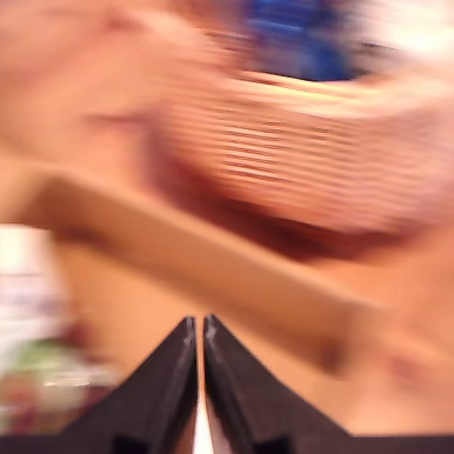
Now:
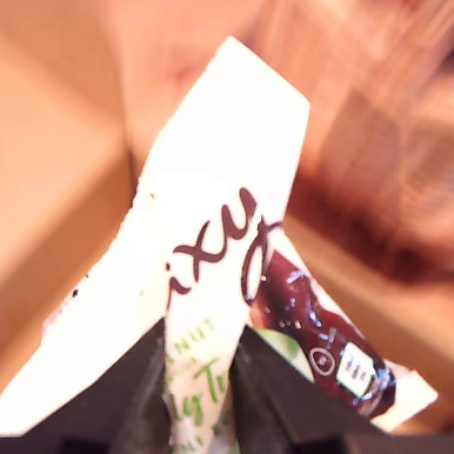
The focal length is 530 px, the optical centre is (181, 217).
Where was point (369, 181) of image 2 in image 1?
[227, 173]
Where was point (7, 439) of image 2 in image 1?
on the gripper
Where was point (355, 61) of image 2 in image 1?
[180, 76]
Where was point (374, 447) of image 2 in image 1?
on the gripper
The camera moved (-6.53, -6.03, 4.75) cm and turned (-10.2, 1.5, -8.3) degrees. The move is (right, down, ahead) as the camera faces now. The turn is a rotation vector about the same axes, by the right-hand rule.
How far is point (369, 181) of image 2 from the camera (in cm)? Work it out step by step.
Same point in image 1: (227, 173)
Lens distortion: small
With the camera's turn undone = (227, 173) rotated by (10.2, -1.5, 8.3) degrees = (227, 82)
Shift in x = 227 − 369 = -142 px
Pixels from centre = 227 − 181 = 46 px
Depth = (focal length × move right − pixels from centre × move ahead) / shift = (530 × (-6.53) − 46 × 4.75) / (-142) = (-3460.9 − 218.5) / (-142) = -3679.4 / (-142) = 25.9 cm
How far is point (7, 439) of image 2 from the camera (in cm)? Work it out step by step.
Same point in image 1: it moves with the camera, so can't triangulate
Estimated depth ≈ 5.8 cm
